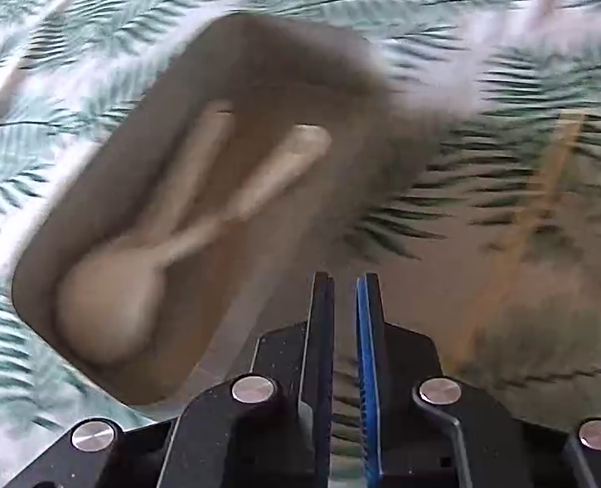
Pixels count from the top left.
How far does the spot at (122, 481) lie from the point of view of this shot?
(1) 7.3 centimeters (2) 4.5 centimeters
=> 1
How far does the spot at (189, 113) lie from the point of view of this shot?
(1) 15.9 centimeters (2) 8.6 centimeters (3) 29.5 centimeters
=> 3
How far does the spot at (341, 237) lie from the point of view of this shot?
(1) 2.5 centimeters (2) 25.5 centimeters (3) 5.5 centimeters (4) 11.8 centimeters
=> 2
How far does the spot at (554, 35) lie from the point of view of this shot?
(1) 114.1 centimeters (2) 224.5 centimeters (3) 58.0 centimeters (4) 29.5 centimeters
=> 4
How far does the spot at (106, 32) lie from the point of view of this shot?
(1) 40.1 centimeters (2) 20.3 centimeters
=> 1
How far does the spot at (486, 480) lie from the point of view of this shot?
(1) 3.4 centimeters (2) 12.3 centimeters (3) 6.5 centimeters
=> 3
